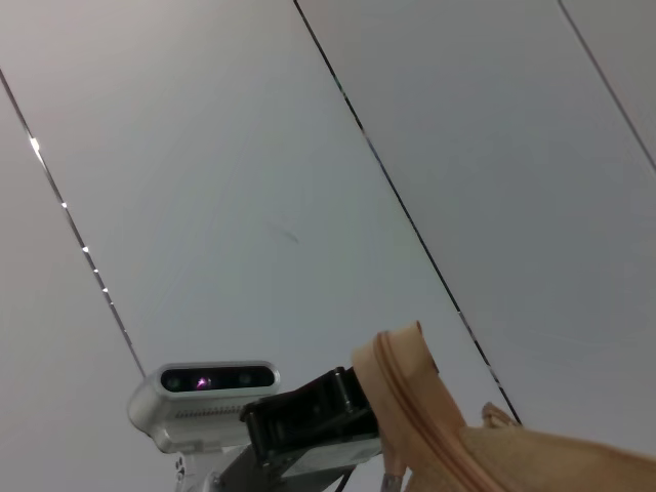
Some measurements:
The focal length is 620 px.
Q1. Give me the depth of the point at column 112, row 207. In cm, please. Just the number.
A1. 79.4

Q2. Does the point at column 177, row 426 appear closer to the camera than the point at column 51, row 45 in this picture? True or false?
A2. true

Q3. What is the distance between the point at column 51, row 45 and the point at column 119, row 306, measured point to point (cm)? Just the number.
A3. 35.4

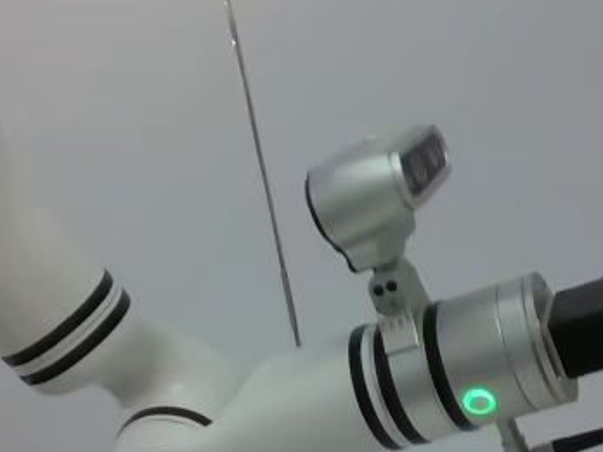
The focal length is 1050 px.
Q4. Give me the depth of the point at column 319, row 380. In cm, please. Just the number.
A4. 49.2

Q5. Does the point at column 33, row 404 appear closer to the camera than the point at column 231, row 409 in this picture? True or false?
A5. false

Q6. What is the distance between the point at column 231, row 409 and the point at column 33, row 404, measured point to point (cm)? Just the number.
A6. 34.3

